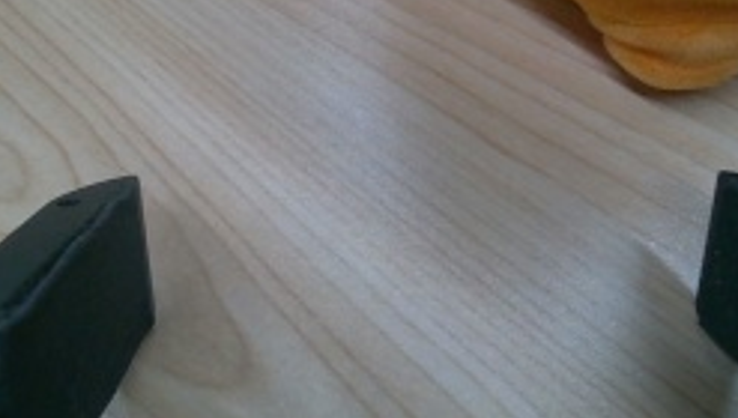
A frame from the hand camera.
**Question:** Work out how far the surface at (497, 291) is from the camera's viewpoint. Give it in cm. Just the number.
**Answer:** 10.3

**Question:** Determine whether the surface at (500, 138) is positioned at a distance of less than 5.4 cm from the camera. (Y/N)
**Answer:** N

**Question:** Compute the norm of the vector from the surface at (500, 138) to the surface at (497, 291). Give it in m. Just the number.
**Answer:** 0.028

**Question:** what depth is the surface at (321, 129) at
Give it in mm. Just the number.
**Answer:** 115

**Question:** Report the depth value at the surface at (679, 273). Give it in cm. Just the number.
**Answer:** 10.4

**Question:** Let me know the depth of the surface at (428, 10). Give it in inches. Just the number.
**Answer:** 5.0

